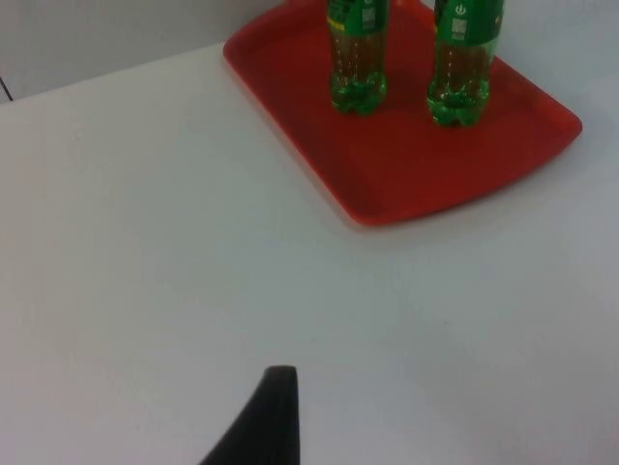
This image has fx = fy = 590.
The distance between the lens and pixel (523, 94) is 62.9 centimetres.
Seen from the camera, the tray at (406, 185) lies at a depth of 56.1 centimetres.
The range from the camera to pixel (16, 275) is 52.2 centimetres.
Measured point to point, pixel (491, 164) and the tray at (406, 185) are 8.6 centimetres apart.
